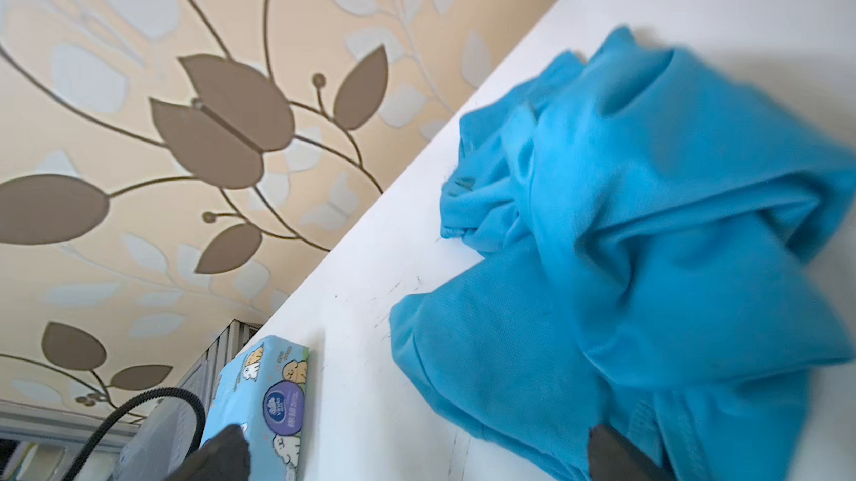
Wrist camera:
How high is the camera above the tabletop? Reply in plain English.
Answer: The camera is at 8.8 inches.
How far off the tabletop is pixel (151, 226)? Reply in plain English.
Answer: It's 7.5 inches up.
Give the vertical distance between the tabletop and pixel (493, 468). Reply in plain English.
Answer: It's 0.0 inches up.
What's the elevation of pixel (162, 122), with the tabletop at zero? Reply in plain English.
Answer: It's 9.5 inches up.
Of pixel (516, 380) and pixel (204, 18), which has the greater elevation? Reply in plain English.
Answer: Pixel (204, 18) is higher.
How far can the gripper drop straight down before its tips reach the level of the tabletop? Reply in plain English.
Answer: The drop is 5.7 inches.
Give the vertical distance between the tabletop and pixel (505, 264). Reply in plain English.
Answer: Its height is 1.7 inches.
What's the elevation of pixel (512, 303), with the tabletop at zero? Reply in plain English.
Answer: It's 1.5 inches up.
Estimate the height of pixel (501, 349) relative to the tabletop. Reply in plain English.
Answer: Its height is 1.4 inches.
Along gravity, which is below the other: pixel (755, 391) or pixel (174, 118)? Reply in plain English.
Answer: Pixel (755, 391) is lower.
